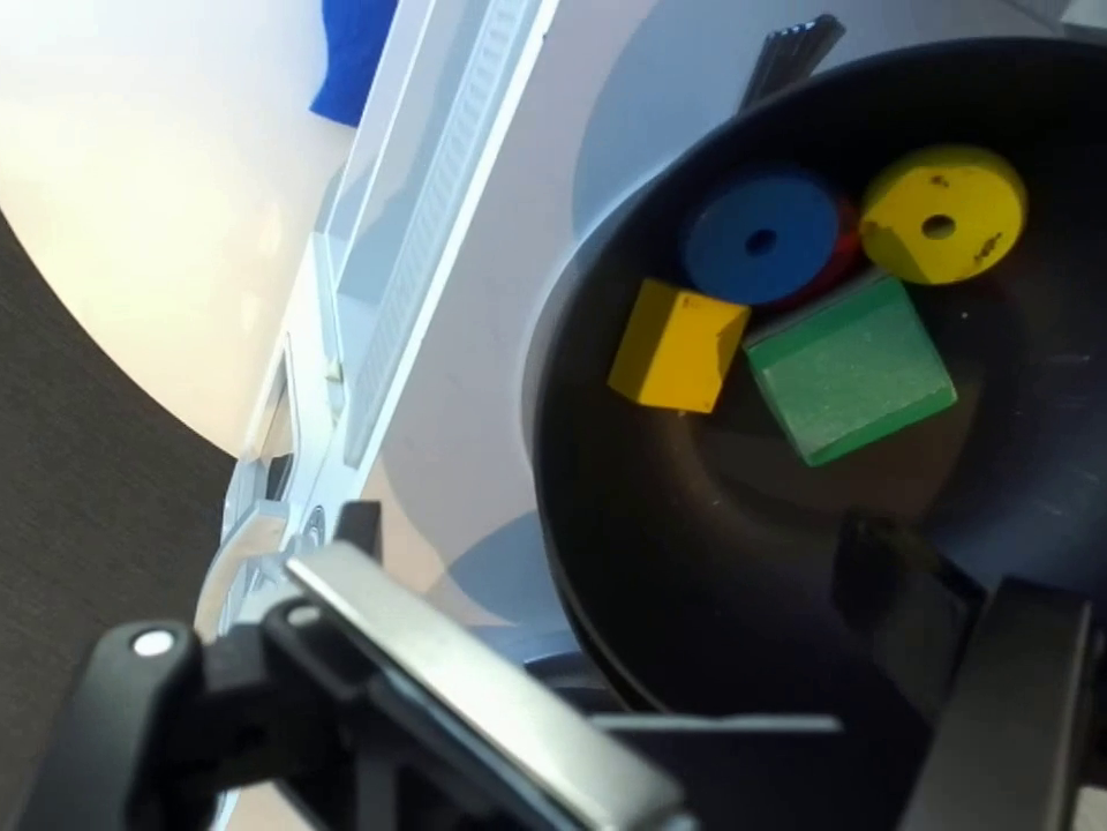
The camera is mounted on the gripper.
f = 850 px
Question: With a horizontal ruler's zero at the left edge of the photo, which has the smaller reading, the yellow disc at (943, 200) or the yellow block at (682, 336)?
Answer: the yellow block

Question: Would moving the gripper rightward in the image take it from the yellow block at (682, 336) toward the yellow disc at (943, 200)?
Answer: yes

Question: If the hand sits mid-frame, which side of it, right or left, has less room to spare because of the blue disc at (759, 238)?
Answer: right

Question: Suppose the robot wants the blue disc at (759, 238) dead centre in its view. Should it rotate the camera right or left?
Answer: right

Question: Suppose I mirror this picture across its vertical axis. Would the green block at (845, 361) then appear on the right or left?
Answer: left

